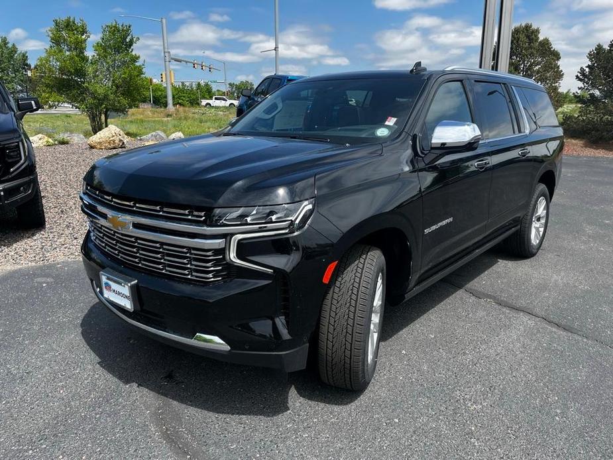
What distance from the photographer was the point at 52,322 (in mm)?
3643

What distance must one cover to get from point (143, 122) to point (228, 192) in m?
24.8

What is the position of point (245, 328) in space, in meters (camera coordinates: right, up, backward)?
(-0.28, -0.46, -2.28)

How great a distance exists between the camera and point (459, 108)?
12.0ft

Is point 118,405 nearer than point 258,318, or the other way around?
point 258,318

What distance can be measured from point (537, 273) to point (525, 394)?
2.35 m

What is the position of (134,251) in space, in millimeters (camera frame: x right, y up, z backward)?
(-901, -113, -2559)

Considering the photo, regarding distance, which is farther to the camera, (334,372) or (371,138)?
(371,138)

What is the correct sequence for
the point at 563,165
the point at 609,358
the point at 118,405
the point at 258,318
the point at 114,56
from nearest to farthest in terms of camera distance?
the point at 258,318
the point at 118,405
the point at 609,358
the point at 563,165
the point at 114,56

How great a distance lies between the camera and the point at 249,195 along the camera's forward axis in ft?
7.29

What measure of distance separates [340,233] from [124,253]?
1.18m

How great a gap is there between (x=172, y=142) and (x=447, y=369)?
7.79ft

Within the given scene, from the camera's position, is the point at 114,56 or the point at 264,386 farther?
the point at 114,56

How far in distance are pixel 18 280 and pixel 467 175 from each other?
157 inches

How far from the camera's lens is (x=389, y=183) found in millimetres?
2758

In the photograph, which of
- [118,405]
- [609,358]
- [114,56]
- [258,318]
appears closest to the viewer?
[258,318]

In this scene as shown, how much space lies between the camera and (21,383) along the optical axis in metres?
2.88

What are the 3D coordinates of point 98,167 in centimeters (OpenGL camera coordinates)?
(-123, 37, -289)

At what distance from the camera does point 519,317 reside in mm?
3838

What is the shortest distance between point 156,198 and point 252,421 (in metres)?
1.25

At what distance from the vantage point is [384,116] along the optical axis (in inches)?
128

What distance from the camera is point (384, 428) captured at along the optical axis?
8.19 feet

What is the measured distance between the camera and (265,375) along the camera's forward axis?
299 cm
